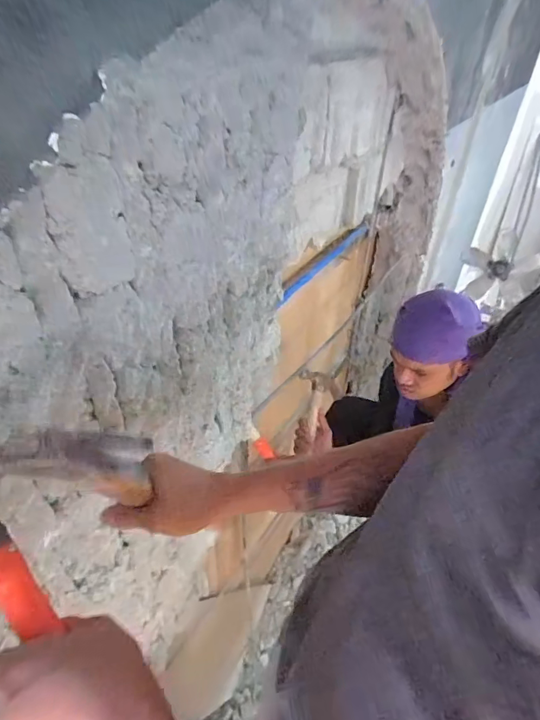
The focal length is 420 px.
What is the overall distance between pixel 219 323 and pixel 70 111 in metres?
0.36

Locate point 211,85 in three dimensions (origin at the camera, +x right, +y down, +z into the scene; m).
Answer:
(-0.055, -0.257, 0.387)

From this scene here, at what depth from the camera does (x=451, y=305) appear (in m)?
0.84

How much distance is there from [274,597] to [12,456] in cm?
192.0

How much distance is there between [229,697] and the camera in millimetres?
1712

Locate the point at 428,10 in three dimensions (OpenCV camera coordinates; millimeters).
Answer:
(258, -570, 668)

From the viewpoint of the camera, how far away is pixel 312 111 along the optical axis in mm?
737

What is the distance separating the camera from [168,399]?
554 millimetres

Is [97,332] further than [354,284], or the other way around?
[354,284]

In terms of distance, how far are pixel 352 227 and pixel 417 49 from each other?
41.3 centimetres

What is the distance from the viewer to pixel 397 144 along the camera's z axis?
3.647 ft

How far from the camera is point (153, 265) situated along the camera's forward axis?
0.43 meters

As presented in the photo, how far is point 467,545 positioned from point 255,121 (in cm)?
47.3

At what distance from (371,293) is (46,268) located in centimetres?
137.0

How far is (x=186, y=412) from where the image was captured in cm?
59.9

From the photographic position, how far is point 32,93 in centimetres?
23.2

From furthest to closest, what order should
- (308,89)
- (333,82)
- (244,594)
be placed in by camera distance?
(244,594) → (333,82) → (308,89)

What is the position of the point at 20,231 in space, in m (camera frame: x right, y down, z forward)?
(-0.182, -0.094, 0.305)

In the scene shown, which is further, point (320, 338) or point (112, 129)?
point (320, 338)

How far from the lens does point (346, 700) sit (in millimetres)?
254

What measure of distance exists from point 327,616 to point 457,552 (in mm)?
123

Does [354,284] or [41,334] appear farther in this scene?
[354,284]

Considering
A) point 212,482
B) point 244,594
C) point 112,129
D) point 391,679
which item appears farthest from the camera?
point 244,594
